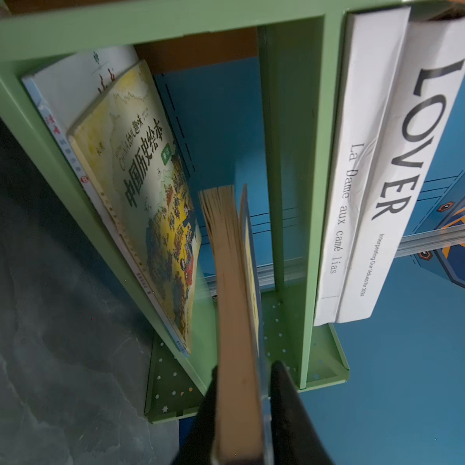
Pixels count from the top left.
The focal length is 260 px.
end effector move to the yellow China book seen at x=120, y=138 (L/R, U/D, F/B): Left 9.8 cm, up 5.6 cm, forward 14.7 cm.
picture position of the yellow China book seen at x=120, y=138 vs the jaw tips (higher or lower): Higher.
